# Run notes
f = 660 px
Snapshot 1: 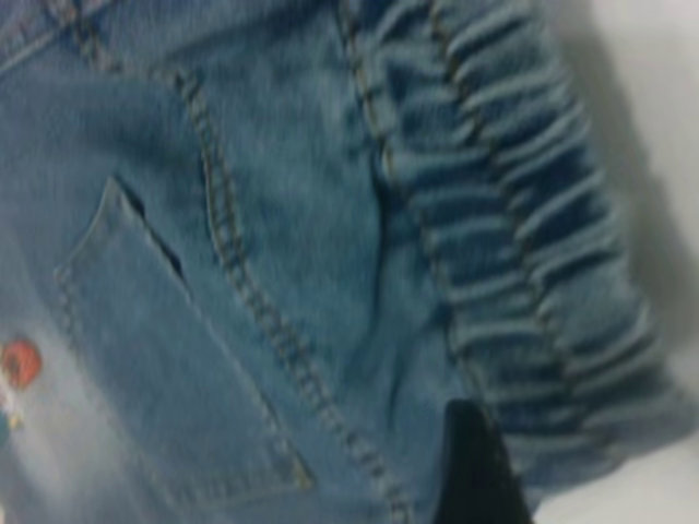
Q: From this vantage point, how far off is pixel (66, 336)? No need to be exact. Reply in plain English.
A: Looks like 309 mm.
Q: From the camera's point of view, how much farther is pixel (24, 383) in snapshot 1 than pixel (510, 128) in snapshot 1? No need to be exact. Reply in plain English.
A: Approximately 235 mm.
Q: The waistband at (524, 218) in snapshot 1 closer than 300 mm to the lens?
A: Yes.
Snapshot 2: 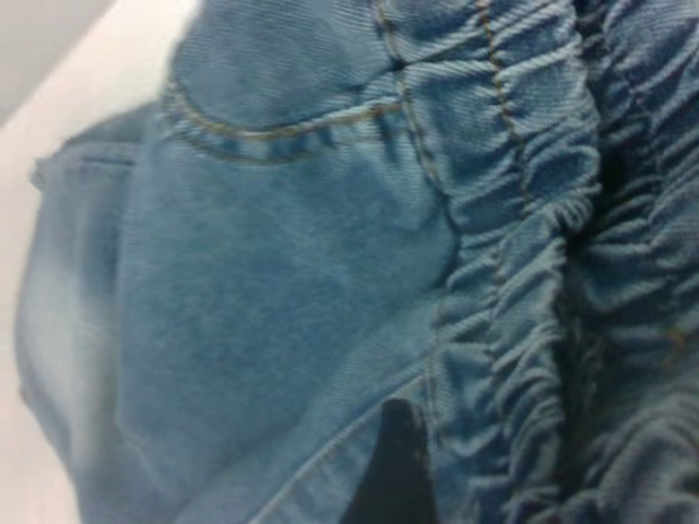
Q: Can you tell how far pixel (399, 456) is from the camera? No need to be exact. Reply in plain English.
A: Estimated at 103 mm.
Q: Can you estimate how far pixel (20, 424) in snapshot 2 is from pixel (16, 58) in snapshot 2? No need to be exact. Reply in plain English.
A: It comes to 316 mm.
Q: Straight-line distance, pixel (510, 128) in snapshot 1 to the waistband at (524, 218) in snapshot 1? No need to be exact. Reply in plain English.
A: The distance is about 18 mm.
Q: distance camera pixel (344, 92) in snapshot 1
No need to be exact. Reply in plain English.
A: 149 mm.
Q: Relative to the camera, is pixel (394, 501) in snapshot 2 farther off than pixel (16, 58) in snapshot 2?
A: No.
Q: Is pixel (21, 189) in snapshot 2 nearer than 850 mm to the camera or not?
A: Yes.
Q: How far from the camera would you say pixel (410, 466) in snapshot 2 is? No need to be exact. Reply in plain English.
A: Somewhere near 100 mm.
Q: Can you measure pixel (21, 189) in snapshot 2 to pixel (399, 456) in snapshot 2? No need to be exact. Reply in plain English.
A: Straight line: 556 mm.
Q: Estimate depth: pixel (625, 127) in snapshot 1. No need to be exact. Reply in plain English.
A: The camera is 123 mm from pixel (625, 127) in snapshot 1.
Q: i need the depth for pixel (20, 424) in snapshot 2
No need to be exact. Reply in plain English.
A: About 601 mm from the camera.
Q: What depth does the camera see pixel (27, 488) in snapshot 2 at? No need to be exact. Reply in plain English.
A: The depth is 594 mm.
